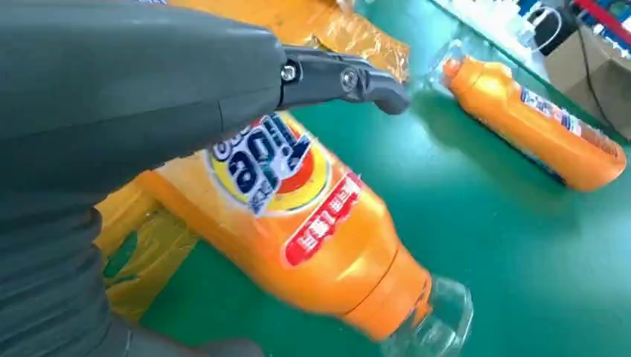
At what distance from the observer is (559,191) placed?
441mm

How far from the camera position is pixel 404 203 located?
0.926 feet

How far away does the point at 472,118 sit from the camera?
44.3 cm

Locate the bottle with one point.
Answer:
(298, 224)

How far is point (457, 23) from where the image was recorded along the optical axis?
65.1 centimetres

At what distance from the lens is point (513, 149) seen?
44.8 centimetres
